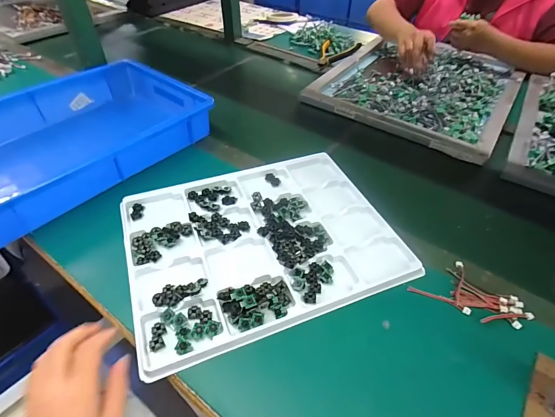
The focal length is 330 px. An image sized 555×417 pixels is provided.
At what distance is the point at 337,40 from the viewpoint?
3.289ft

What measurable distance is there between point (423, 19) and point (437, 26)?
0.054 meters

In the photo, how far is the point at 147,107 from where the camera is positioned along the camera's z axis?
2.299ft

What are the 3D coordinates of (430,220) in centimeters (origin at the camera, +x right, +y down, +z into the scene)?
(23.6, 1.8, 50.8)

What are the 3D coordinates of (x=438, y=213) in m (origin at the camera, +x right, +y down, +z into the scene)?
(0.252, 0.009, 0.516)

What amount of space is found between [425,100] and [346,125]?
17.1 centimetres

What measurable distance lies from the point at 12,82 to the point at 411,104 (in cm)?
97.5

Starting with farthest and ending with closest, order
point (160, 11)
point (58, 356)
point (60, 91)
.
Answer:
point (160, 11)
point (60, 91)
point (58, 356)

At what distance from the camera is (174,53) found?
105.3 centimetres

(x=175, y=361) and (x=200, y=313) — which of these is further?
(x=200, y=313)

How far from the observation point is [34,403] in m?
0.272

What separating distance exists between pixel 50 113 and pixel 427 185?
722mm

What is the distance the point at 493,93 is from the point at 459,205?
1.450 feet

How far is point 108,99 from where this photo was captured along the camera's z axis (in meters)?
0.737

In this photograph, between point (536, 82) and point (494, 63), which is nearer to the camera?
point (536, 82)

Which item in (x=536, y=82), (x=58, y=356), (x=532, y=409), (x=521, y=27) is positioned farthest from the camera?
(x=521, y=27)

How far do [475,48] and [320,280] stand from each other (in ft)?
2.621

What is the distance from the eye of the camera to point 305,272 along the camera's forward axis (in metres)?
0.434

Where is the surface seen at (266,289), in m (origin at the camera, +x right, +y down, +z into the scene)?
(-0.013, 0.101, 0.412)

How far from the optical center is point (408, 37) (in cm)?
77.3

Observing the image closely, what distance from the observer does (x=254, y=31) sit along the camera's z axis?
109.8cm

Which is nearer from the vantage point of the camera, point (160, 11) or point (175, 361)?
point (175, 361)

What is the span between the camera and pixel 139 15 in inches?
49.17
